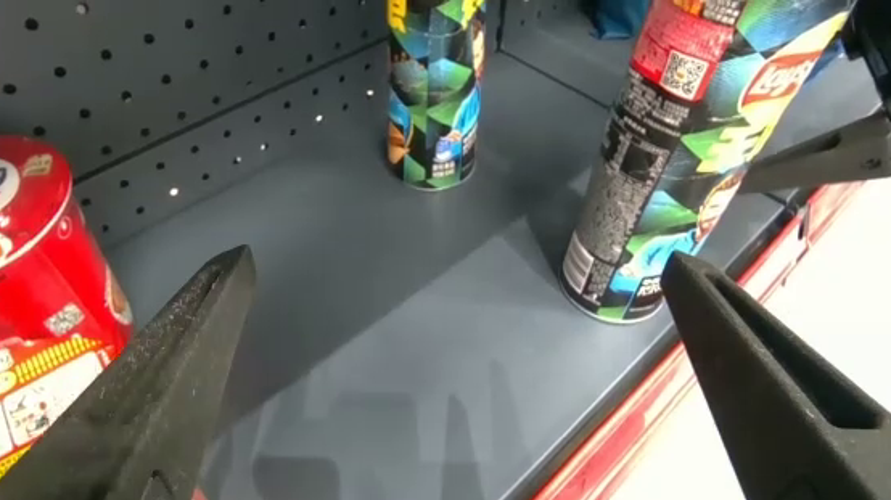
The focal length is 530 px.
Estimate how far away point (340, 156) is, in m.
0.407
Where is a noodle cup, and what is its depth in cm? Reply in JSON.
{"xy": [7, 275], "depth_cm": 21.4}
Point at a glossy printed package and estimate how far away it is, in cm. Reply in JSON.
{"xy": [729, 53], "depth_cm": 19.1}
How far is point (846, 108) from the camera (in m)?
0.472
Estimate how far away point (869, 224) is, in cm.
46.5
